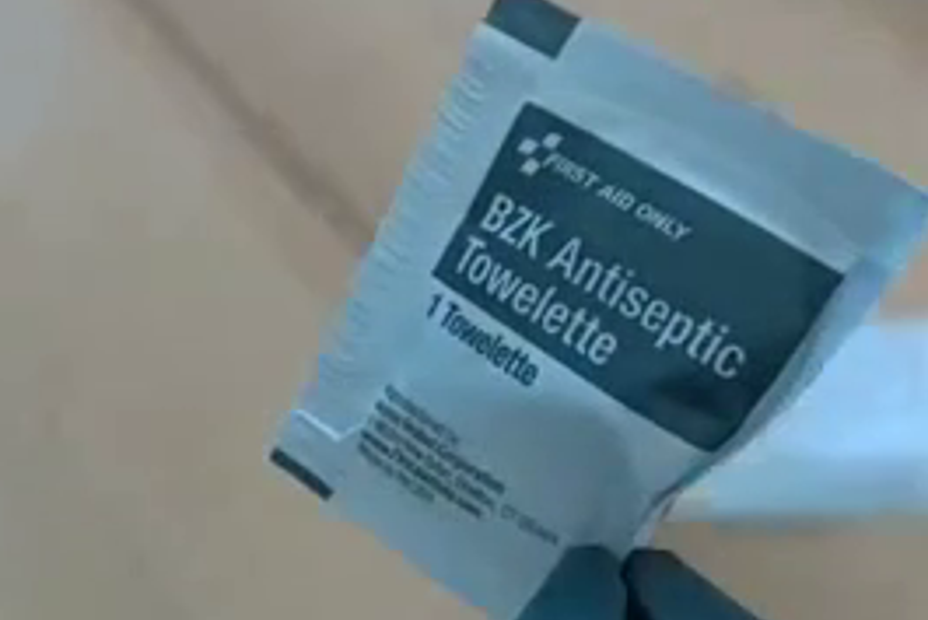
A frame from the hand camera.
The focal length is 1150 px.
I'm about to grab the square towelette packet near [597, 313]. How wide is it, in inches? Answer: I'd say 1.7 inches.
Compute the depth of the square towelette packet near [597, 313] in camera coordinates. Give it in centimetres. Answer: It's roughly 11.0 centimetres from the lens.
